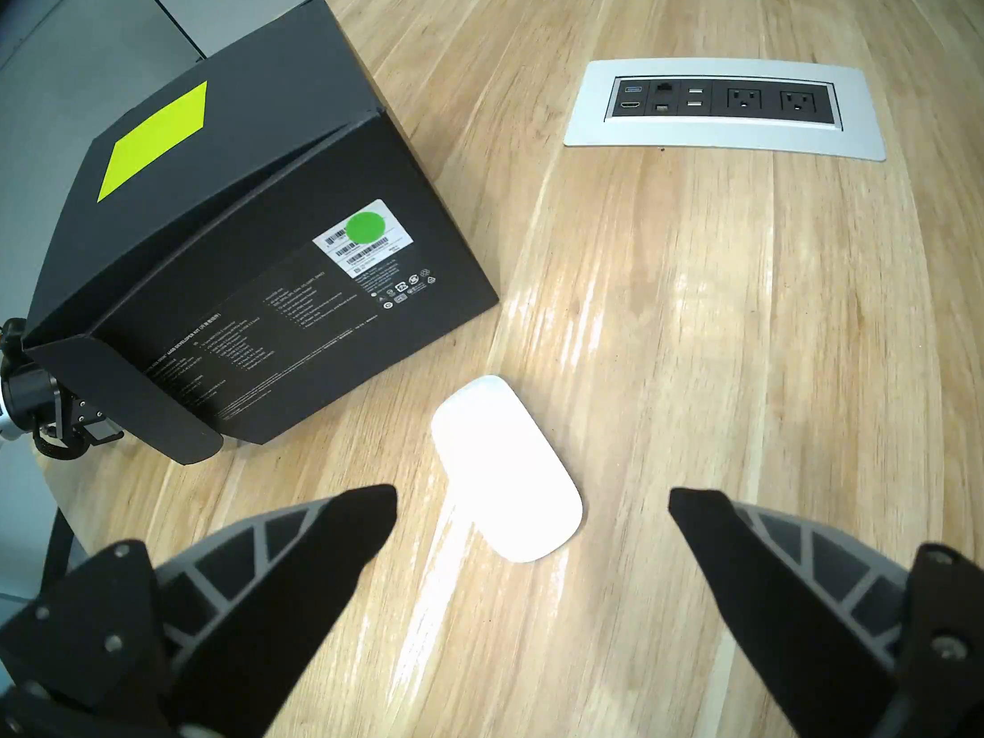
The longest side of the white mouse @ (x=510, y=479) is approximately 11.2 cm.
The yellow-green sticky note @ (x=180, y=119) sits 20.4 cm from the camera.
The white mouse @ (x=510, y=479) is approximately 6.6 cm in width.
